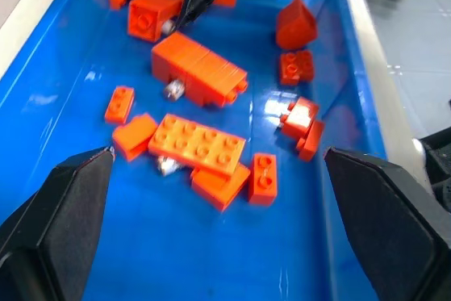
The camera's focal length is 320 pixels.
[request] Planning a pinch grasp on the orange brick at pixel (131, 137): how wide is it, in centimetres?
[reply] 2.2 cm
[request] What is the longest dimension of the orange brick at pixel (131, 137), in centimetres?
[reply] 3.2 cm
